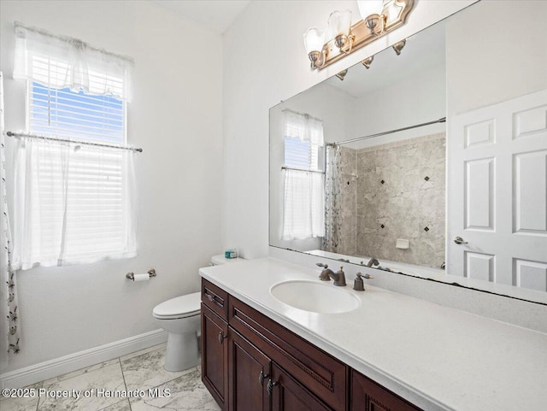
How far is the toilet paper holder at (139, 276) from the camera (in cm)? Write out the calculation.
Endpoints: (125, 278), (156, 273)
Actual size ~ 25.6 cm
Apparent size = sqrt((156 - 125)**2 + (278 - 273)**2) = 31 px
Focal length ~ 260 px
Distance from the camera = focal length * actual size / apparent size = 260 * 25.6 / 31 = 214.7 cm
